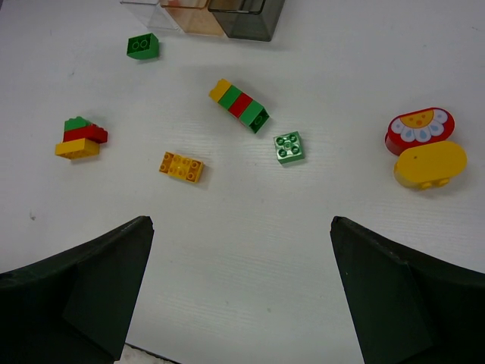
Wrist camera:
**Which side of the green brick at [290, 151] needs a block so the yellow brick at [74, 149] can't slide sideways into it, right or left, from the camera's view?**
left

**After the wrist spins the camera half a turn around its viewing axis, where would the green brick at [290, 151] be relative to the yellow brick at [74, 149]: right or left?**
left

